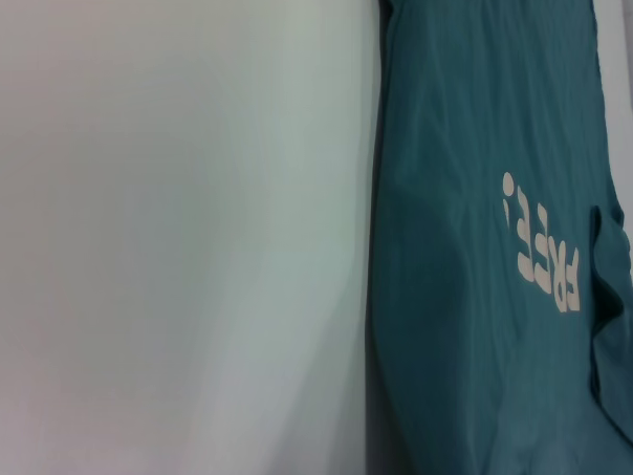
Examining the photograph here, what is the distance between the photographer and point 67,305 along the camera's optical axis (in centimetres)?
11.5

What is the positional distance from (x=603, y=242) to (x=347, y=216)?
1.233 feet

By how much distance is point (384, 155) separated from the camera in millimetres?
233

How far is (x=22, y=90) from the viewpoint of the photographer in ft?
0.37

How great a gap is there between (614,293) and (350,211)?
38.3 centimetres

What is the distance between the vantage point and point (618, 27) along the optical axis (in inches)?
36.51

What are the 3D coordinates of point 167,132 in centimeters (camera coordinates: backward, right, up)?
(-14.2, -3.3, 2.3)

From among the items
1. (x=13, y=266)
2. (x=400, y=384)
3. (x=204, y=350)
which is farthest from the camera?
(x=400, y=384)

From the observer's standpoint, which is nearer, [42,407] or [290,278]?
[42,407]

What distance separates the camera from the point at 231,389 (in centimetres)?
14.9

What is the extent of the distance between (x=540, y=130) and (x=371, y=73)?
20.6cm

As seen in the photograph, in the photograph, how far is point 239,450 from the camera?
149 millimetres

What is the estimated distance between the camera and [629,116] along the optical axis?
917 millimetres

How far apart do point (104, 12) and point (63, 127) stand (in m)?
0.03

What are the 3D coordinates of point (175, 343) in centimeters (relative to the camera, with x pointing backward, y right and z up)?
(-13.6, -3.0, -2.3)

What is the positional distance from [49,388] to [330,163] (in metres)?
0.12

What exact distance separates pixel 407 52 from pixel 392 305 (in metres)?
0.10

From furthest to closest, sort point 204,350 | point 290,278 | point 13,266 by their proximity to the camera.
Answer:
1. point 290,278
2. point 204,350
3. point 13,266

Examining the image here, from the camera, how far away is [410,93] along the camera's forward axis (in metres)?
0.24

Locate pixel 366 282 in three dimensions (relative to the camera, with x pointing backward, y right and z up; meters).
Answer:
(-0.214, 0.017, -0.015)

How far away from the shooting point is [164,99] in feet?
0.47

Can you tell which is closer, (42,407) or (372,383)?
(42,407)

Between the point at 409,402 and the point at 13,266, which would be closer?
the point at 13,266
